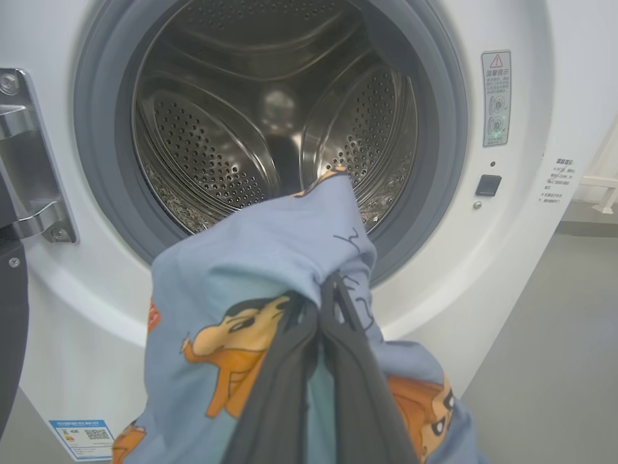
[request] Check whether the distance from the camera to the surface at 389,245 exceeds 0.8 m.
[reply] No.
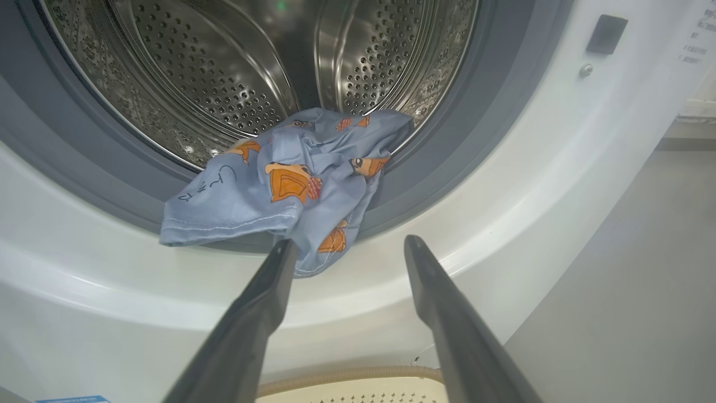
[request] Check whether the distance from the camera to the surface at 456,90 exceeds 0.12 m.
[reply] Yes.
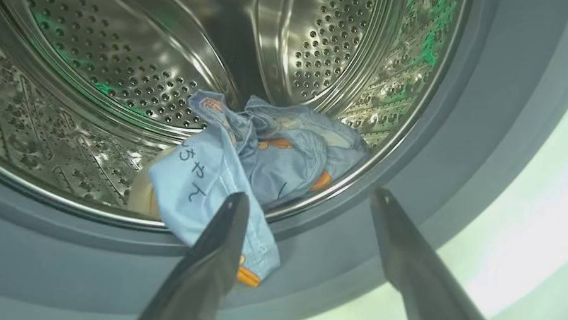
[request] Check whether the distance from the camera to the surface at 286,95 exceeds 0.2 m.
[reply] Yes.
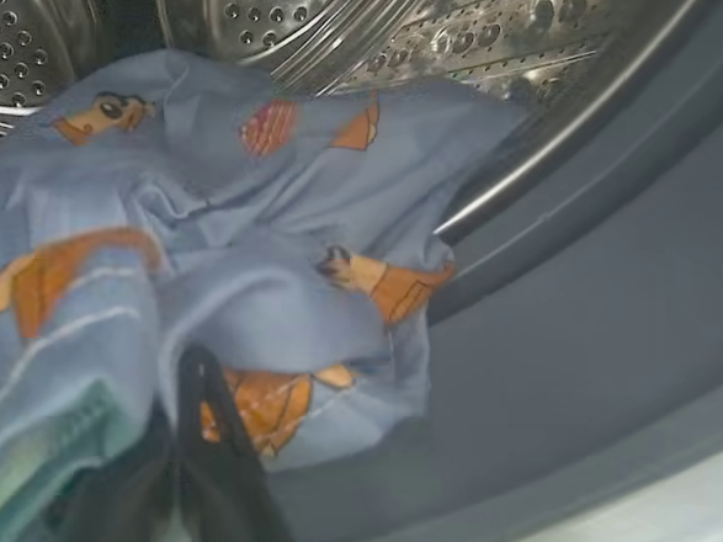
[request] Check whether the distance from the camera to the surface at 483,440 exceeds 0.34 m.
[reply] No.
